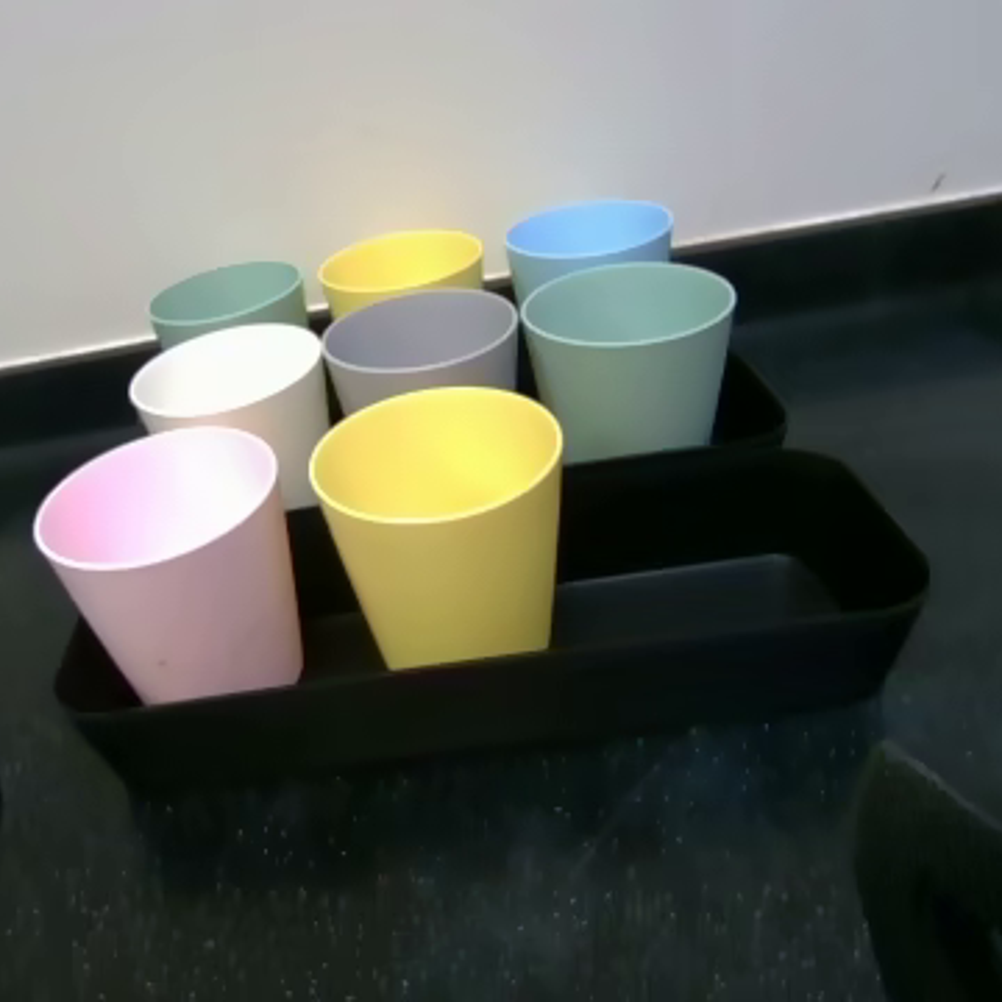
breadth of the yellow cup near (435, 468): 2.4 in
